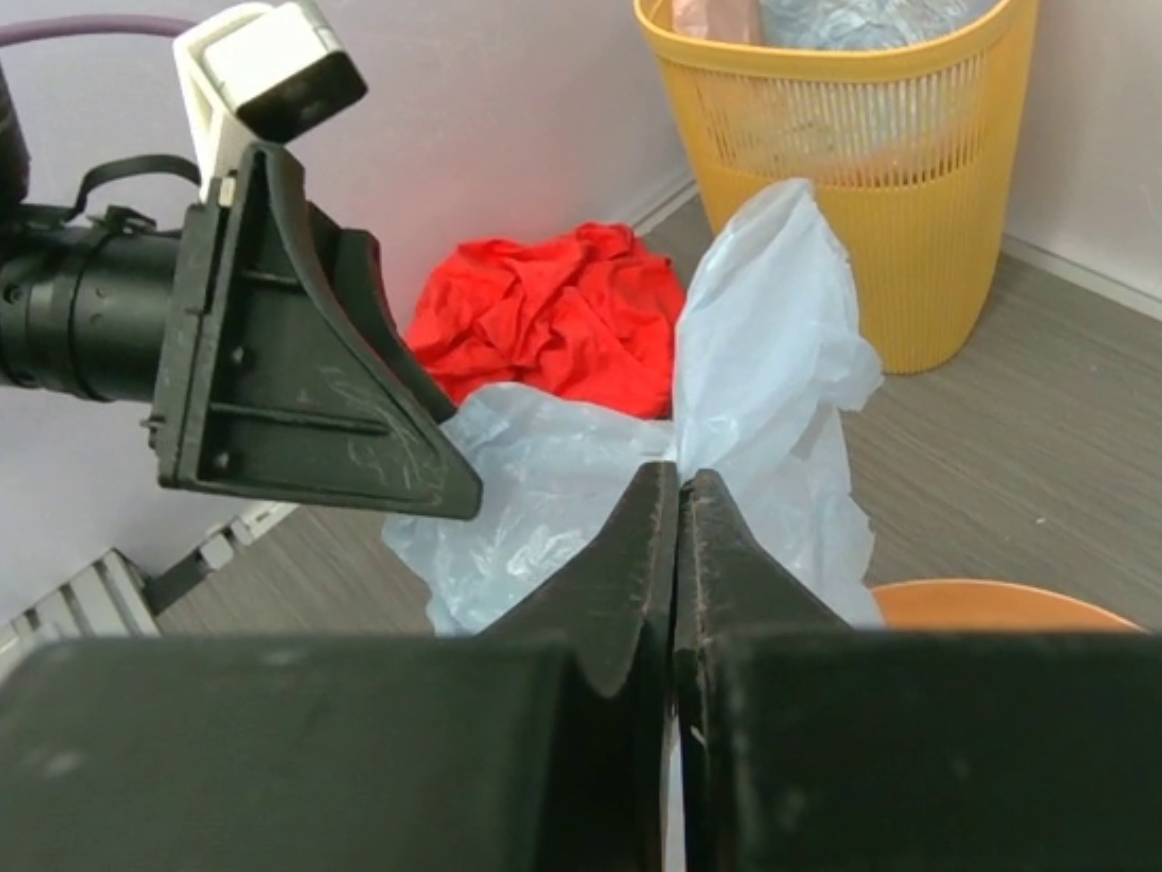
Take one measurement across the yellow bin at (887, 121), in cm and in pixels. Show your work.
Actual span ≈ 23.9 cm
Opposite edges: (661, 71), (1019, 130)
Span in pixels = √((1019 − 661)² + (130 − 71)²) = 363 px
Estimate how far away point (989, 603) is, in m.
0.350
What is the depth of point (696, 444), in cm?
16.3
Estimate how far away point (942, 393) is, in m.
0.711
